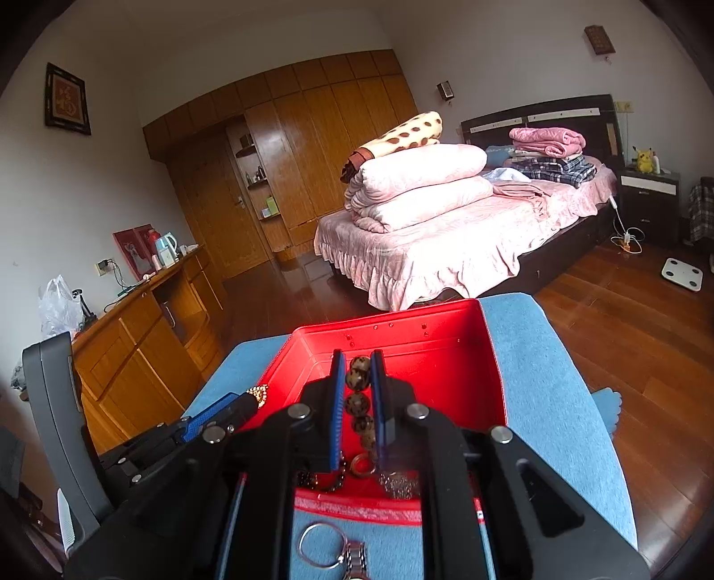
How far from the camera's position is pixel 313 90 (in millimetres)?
2832

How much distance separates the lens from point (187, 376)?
1.201 m

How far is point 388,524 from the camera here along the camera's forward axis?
16.5cm

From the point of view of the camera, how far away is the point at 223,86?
8.078ft

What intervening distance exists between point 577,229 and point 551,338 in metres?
1.348

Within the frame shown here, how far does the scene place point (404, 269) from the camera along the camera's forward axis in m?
0.937

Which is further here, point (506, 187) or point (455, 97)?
point (455, 97)

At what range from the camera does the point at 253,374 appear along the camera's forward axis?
436 mm

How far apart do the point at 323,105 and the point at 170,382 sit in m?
3.468

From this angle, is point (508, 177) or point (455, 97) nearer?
point (508, 177)

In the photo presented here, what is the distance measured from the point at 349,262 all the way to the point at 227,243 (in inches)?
112.72

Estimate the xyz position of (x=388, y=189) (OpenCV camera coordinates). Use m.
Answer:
(0.126, -0.424, 1.063)

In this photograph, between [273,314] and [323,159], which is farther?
[323,159]

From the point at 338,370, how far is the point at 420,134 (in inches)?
49.24

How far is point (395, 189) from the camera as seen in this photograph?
3.530 ft

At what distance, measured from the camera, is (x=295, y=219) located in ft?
10.992

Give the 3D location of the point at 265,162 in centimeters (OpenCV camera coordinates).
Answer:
(-114.6, -162.2, 300.4)

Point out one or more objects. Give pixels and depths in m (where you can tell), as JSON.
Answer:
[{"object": "brown spotted bead bracelet", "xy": [358, 403]}, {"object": "box", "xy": [446, 357], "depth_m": 0.327}, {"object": "metal watch", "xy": [354, 562]}]
